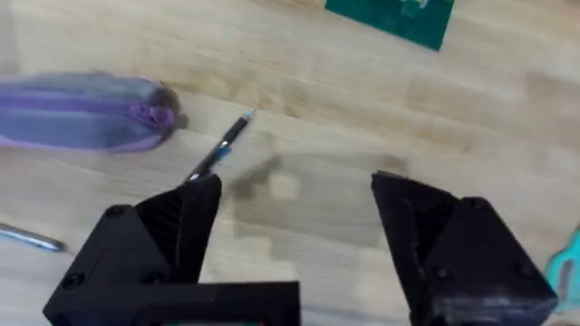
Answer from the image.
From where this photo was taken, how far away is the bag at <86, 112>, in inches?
11.7 inches.

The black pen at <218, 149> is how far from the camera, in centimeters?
39.1 centimeters.

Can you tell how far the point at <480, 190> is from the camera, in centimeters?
43.3 centimeters.

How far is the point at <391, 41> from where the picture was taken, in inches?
16.9 inches.

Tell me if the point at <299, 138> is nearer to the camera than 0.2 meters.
Nope.

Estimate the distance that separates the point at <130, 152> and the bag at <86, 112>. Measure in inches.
3.8 inches.

